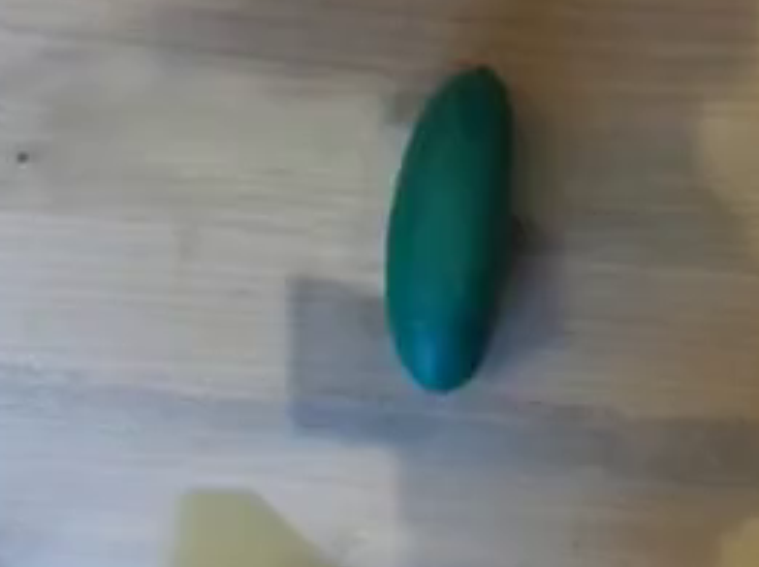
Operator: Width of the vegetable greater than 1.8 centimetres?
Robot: yep
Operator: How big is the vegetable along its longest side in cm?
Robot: 8.9 centimetres
